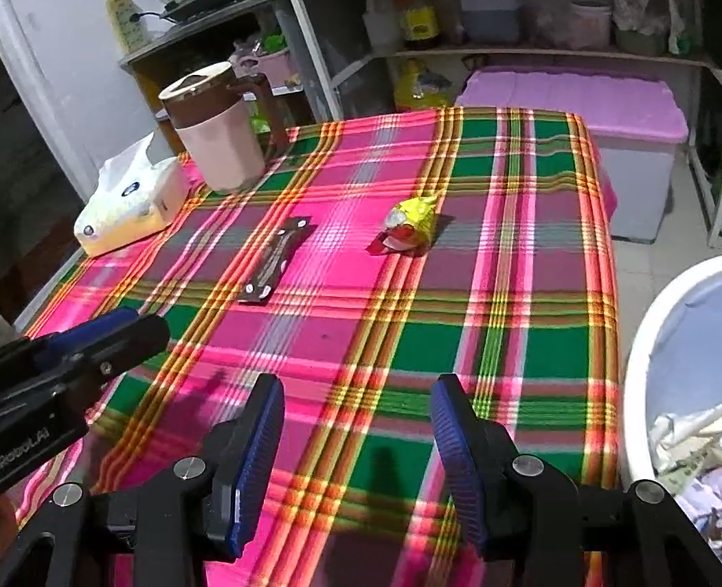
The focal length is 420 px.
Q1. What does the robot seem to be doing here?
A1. It seems to be clearing used wrappers off a table, probably to drop them in the white bin beside it.

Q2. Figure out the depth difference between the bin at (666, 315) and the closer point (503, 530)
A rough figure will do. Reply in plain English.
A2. Something like 133 mm.

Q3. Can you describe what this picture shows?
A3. Black gripper jaws reach over a table with a bright pink and green plaid tablecloth holding a tissue pack, a large mug with a brown lid and handle, a dark wrapper and a crumpled yellow and red wrapper, with a white bin to the right and shelves and a purple-lidded storage box behind.

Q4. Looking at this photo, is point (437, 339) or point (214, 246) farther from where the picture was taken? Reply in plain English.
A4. It would be point (214, 246).

